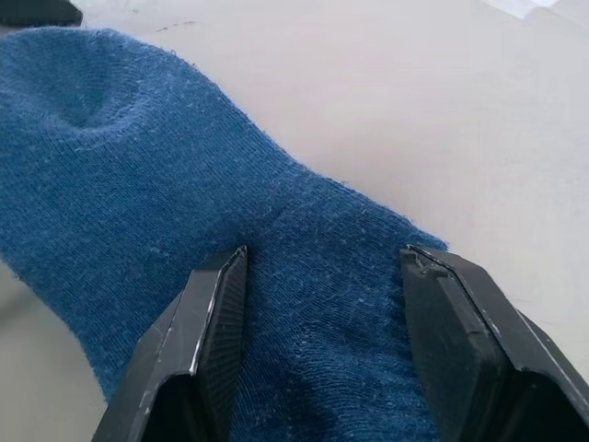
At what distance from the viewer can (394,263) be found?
9.6cm

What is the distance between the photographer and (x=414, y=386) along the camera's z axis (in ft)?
0.272

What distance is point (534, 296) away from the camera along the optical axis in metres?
0.108

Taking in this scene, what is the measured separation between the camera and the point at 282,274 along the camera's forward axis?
0.094 meters

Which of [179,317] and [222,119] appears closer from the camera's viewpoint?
[179,317]

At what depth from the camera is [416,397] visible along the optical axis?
0.267ft

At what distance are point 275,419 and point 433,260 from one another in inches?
2.01

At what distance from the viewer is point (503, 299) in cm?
6.7

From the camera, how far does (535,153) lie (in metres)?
0.144

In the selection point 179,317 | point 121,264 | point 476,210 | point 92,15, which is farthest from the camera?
point 92,15

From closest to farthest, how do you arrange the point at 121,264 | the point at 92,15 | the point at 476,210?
the point at 121,264
the point at 476,210
the point at 92,15

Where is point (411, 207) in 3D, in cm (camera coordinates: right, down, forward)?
(4.1, -0.4, 12.1)

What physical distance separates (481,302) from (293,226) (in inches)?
1.94

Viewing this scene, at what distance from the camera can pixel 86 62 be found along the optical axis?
0.367 ft

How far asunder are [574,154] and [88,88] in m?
0.184

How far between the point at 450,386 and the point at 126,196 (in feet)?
0.285

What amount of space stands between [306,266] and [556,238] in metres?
0.090

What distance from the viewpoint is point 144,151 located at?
0.331 feet

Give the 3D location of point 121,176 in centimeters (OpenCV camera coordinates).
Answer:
(-4.6, -1.2, 9.7)

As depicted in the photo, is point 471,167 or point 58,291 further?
point 471,167

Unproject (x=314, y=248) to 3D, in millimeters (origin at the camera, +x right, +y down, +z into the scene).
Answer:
(6, 7, 97)

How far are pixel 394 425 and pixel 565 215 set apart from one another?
0.335ft
